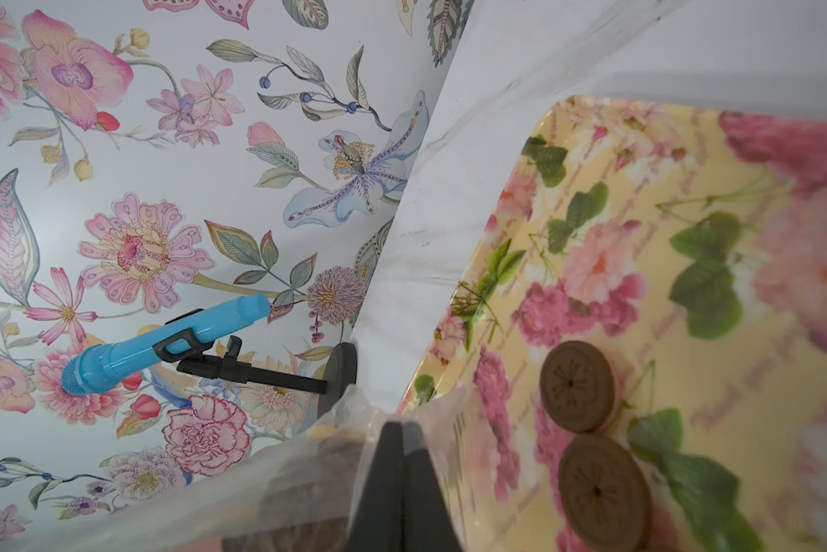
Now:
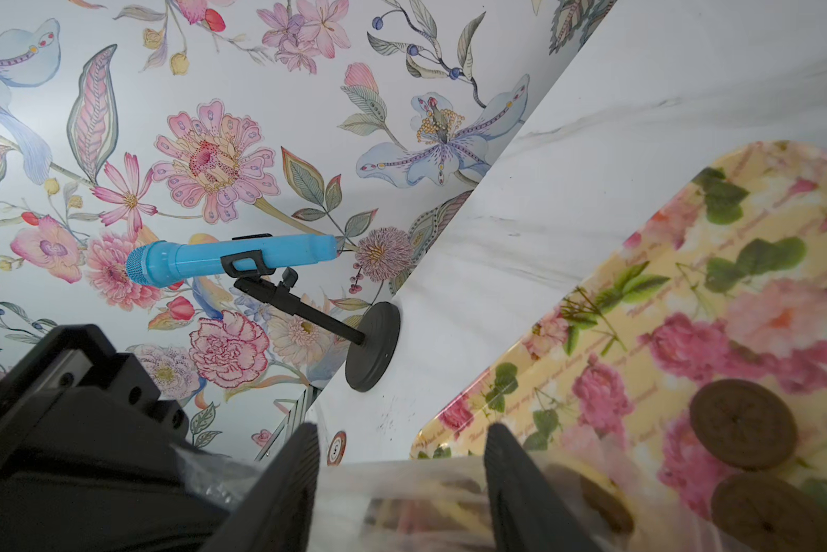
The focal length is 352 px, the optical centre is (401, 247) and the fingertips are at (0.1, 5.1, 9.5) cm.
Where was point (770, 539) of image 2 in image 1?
[600, 503]
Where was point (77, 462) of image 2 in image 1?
out of view
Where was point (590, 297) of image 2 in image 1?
[473, 288]
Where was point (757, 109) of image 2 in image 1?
[568, 72]
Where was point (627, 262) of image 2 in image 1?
[493, 245]
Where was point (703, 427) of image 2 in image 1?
[549, 399]
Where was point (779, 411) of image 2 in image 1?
[597, 364]
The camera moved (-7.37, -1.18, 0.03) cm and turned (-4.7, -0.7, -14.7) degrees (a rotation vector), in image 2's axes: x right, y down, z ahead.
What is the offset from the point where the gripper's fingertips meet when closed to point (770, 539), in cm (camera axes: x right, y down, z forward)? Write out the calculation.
In image 1: (600, 503)
Lens distortion: small
With the camera's turn undone = (600, 503) rotated by (4.7, 0.7, 14.7) degrees = (529, 502)
Disparity in x = 529 − 770 = -241 px
Pixels from centre = 529 − 401 = 128 px
Depth = (focal length × move right − pixels from centre × move ahead) / disparity = (352 × (-7.37) − 128 × 0.03) / (-241) = (-2594.24 − 3.84) / (-241) = -2598.08 / (-241) = 10.8 cm
Right of the camera ≈ 11.3 cm
Down from the camera ≈ 8.4 cm
Offset = (right, down, depth) − fingertips = (11.3, 8.4, 10.8) − (0.1, 5.1, 9.5) = (11.2, 3.3, 1.3) cm
Would closing now pinch that exact spot? no
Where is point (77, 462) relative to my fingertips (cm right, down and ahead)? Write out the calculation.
In image 1: out of view, so can't triangulate
Estimated depth ≈ 9.6 cm
Right of the camera ≈ -8.8 cm
Down from the camera ≈ 5.5 cm
Offset = (right, down, depth) − fingertips = (-8.8, 5.5, 9.6) − (0.1, 5.1, 9.5) = (-8.9, 0.4, 0.1) cm
Would closing now pinch that exact spot? no
